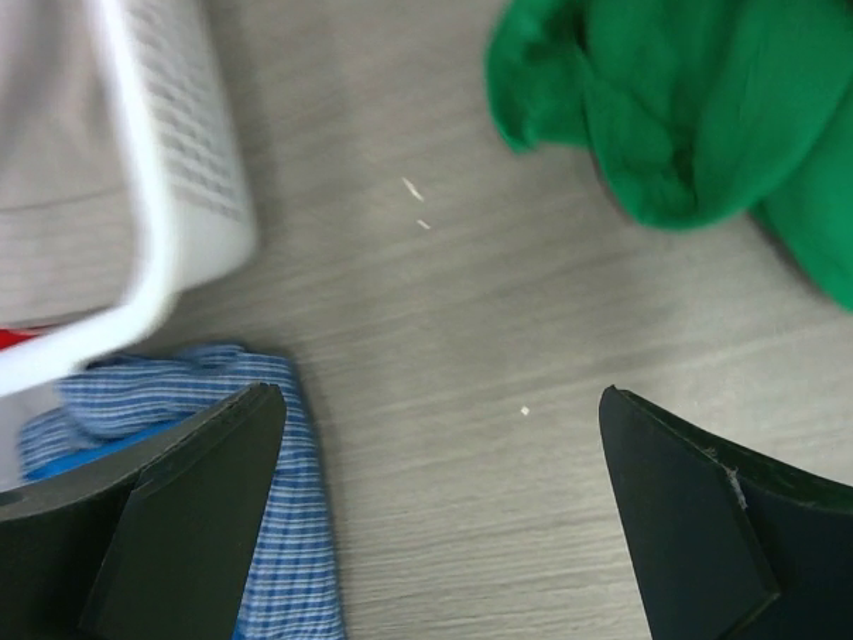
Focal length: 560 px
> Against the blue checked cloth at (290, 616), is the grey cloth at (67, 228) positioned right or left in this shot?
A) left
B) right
A)
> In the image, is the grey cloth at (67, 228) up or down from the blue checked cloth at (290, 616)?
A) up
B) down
A)
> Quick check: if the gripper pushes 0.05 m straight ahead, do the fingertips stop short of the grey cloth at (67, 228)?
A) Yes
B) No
A)
